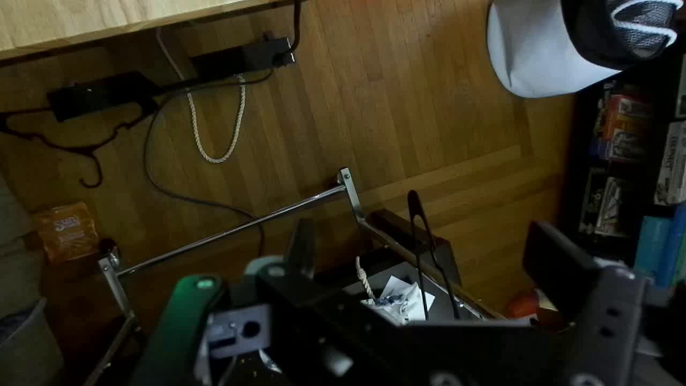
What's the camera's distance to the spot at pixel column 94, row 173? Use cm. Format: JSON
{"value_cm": 112.0}
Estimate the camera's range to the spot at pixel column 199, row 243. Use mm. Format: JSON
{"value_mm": 1151}
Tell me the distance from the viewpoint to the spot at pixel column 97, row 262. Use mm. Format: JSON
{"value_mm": 1138}
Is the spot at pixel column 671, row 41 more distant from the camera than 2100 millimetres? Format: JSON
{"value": false}
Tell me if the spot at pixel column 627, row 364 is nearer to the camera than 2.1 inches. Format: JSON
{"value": false}
